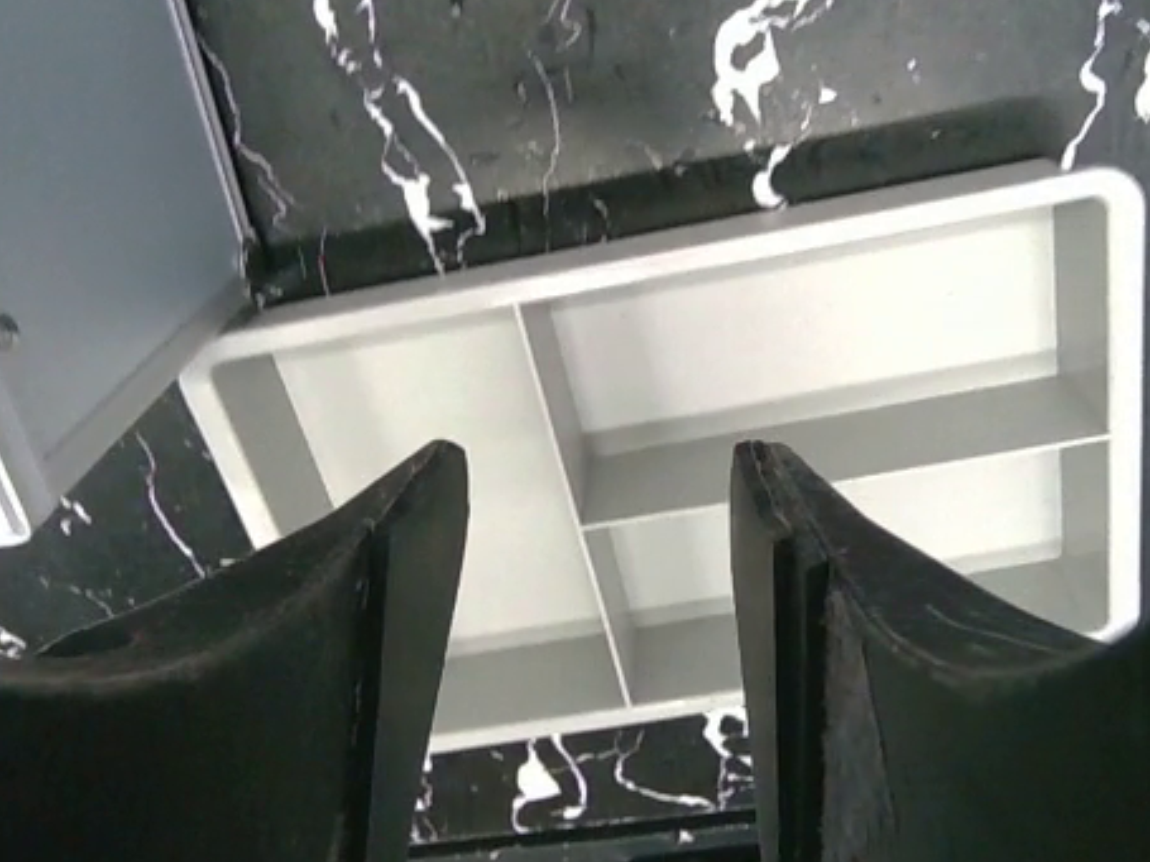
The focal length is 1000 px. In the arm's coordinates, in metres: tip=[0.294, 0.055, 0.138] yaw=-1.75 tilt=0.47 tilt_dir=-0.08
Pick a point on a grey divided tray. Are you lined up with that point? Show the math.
Grey divided tray: pixel (938, 337)
Spot straight below the gripper: (626, 249)
Error right in the picture ≈ 0.087 m
Error up in the picture ≈ -0.033 m
Picture right, in the arm's axes = (cos(yaw), sin(yaw)) = (cos(-1.75), sin(-1.75)) = (-0.178, -0.984)
Picture up, in the arm's axes = (-sin(yaw), cos(yaw)) = (0.984, -0.178)
Move = error right × picture right + error up × picture up = 0.087 × (-0.178, -0.984) + (-0.033) × (0.984, -0.178) = (-0.048, -0.080) m
Goal = tip + move = (0.294, 0.055) + (-0.048, -0.080) = (0.246, -0.025) m
Length of the move = √((-0.048)² + (-0.080)²) = 0.093 m
Lined up (within 0.02 m)? 0.093 ≥ 0.02, so no
